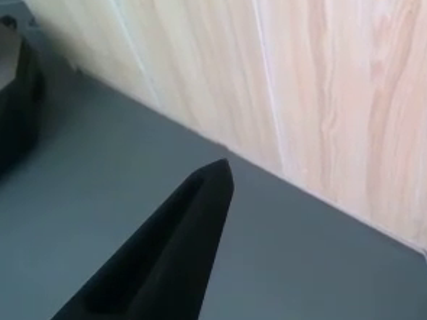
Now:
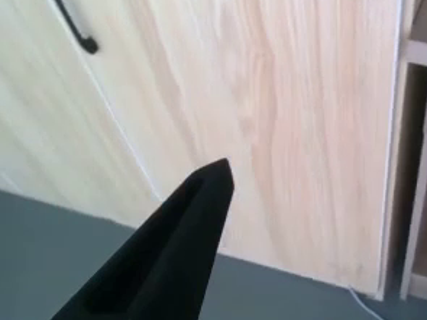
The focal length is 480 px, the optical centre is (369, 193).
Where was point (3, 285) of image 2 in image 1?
[130, 183]
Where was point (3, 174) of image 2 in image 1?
[150, 88]
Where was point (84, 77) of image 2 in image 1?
[248, 4]
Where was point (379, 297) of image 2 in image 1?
out of view
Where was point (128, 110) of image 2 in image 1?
[275, 41]
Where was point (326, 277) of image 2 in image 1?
[407, 235]
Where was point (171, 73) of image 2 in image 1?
[324, 9]
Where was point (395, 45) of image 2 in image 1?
out of view
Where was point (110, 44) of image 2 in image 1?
out of view
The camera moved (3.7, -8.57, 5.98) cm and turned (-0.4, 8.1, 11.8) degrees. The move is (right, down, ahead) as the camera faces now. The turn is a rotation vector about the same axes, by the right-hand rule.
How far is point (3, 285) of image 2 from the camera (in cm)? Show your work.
Same point in image 1: (130, 183)
Lens distortion: small
With the camera's turn undone = (130, 183) rotated by (0.4, -8.1, -11.8) degrees = (42, 239)
Disparity in y = 239 - 285 = -46 px
Pixels from centre = 239 - 193 = 46 px
Depth = (focal length × move down - pixels from centre × move ahead) / disparity = (480 × (-8.57) - 46 × 5.98) / (-46) = (-4113.6 - 275.08) / (-46) = -4388.68 / (-46) = 95.4 cm
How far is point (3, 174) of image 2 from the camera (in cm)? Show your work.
Same point in image 1: (150, 88)
Lens distortion: small
With the camera's turn undone = (150, 88) rotated by (0.4, -8.1, -11.8) degrees = (42, 134)
Disparity in y = 134 - 174 = -40 px
Pixels from centre = 134 - 193 = -59 px
Depth = (focal length × move down - pixels from centre × move ahead) / disparity = (480 × (-8.57) - (-59) × 5.98) / (-40) = (-4113.6 - (-352.82)) / (-40) = -3760.78 / (-40) = 94.0 cm
